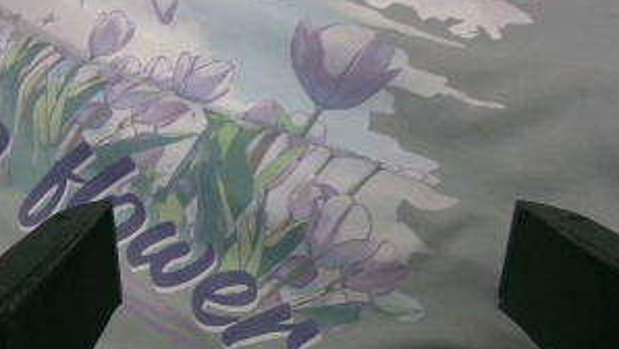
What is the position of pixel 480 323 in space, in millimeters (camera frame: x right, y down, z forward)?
(47, 41, 128)

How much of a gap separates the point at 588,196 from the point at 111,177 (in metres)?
0.154

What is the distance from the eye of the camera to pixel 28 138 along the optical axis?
0.155 m

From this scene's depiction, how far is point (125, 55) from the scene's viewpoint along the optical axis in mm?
180

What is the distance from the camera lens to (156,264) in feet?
0.469

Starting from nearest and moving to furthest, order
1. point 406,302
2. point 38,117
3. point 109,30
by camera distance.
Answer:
1. point 406,302
2. point 38,117
3. point 109,30

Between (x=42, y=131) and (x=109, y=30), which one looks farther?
(x=109, y=30)

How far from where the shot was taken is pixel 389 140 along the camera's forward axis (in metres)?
0.160

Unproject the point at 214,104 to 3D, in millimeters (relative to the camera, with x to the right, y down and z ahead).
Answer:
(-36, -26, 169)

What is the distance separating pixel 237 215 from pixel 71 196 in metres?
0.062

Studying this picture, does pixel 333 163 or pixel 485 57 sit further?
pixel 485 57

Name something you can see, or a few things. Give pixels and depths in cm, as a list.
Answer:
- printed tulips [246, 181]: 14.1 cm

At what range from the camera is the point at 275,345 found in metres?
0.130

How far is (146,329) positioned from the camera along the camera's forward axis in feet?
0.444

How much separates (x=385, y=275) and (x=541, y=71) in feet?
0.307

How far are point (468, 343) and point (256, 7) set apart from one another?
142 mm

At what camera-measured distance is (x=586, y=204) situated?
14.6cm

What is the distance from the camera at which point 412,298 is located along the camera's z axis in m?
0.131
